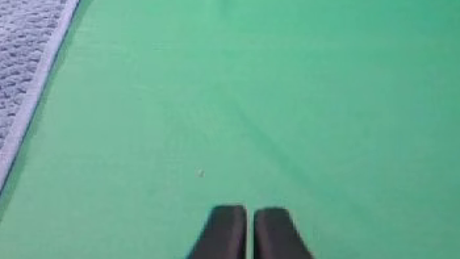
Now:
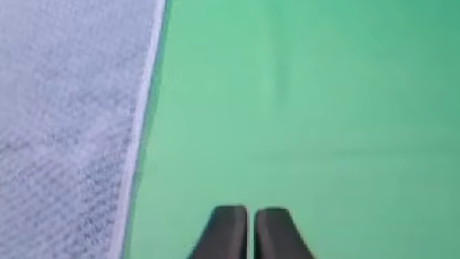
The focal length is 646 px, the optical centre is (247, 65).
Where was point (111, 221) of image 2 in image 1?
[22, 90]
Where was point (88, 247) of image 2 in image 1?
out of view
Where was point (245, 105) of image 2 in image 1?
[186, 5]
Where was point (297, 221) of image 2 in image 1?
[232, 99]
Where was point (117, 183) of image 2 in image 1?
[36, 58]
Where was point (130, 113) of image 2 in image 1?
[60, 4]
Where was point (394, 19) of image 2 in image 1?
out of view
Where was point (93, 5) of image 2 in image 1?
out of view
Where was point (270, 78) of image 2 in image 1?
out of view
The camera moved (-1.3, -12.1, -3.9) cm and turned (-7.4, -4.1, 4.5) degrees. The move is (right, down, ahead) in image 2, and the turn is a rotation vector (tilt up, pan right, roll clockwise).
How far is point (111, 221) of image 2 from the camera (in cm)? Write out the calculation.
Match in image 1: (22, 90)
Lens distortion: small
Corrected for the turn = (22, 90) rotated by (7.4, 4.1, -4.5) degrees = (72, 22)
Parallax in y = 22 - 221 = -199 px
Pixels from centre = 22 - 65 = -43 px
Depth = (focal length * move down - pixels from centre * move ahead) / parallax = (646 * (-12.1) - (-43) * (-3.9)) / (-199) = (-7816.6 - 167.7) / (-199) = -7984.3 / (-199) = 40.1 cm
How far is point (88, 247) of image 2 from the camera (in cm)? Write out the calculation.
Match in image 1: out of view, so can't triangulate
Estimated depth ≈ 39.0 cm
